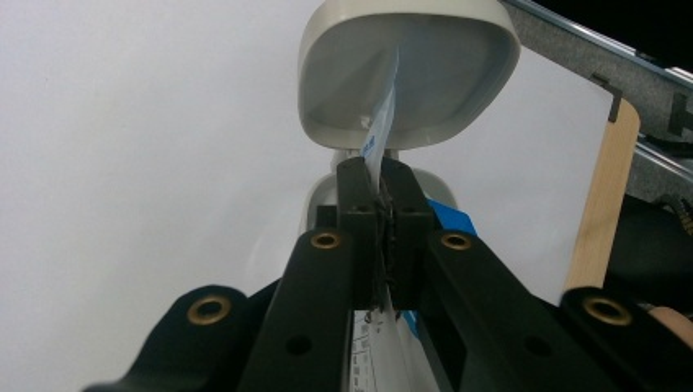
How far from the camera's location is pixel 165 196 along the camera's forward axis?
9.66 inches

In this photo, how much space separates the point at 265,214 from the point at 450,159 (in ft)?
0.51

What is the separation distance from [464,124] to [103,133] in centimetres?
24.9

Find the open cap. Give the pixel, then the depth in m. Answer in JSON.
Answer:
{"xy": [409, 69], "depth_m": 0.123}

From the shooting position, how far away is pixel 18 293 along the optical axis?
0.699 ft

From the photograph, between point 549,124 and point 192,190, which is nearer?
point 192,190

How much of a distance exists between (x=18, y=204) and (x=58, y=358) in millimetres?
103

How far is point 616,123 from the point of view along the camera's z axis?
0.35 metres

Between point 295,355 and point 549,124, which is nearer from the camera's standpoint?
point 295,355

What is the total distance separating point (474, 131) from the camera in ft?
0.99

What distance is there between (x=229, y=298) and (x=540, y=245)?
276 mm

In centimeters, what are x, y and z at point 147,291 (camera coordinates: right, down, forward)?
(-12.5, 6.1, 22.4)

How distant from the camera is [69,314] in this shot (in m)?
0.21

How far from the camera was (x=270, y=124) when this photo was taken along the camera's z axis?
0.28m

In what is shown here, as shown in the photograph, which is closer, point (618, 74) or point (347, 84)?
point (347, 84)

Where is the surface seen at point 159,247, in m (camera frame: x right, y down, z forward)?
(-0.123, 0.035, 0.234)

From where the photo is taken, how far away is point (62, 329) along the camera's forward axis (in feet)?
0.69

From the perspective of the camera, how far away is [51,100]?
256 millimetres
